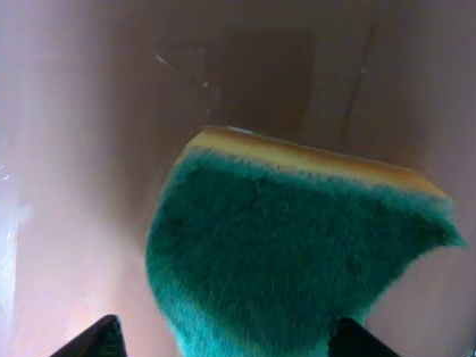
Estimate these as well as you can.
- wrist-cam TCP alignment to the green sponge located at (x=282, y=246): right: 1.4 cm, up: 2.5 cm
- camera-to-green sponge located at (x=282, y=246) distance: 8.8 cm
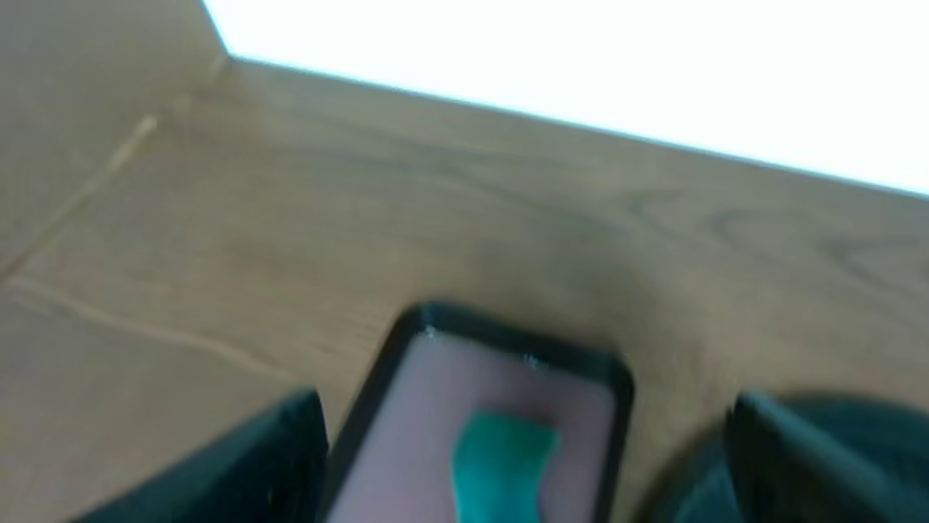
- wrist-cam TCP alignment to the green sponge located at (x=506, y=443): left: 1.3 cm, down: 21.5 cm
- camera-to-green sponge located at (x=506, y=443) distance: 35.8 cm
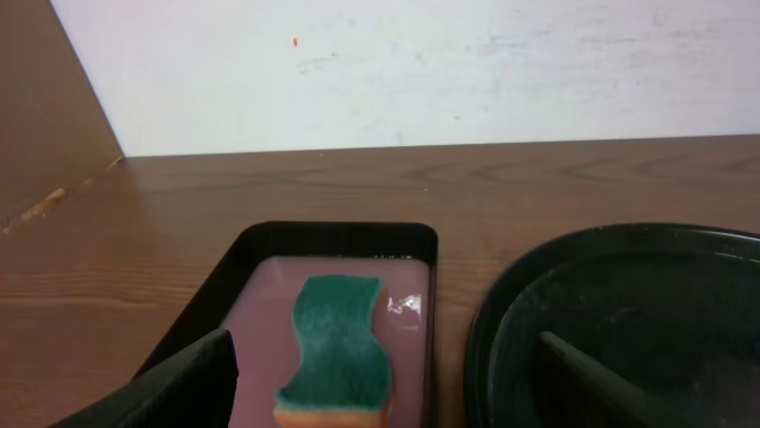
- wrist-cam TCP alignment to the green sponge located at (x=339, y=384): left: 2.6 cm, down: 12.7 cm
- camera-to-green sponge located at (x=339, y=384) distance: 23.8 cm
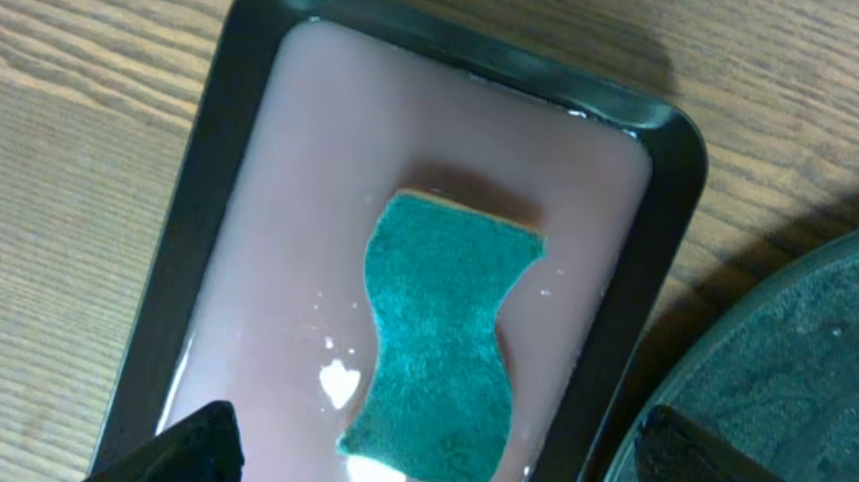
- camera-to-green sponge located at (x=448, y=259) distance: 21.2 cm
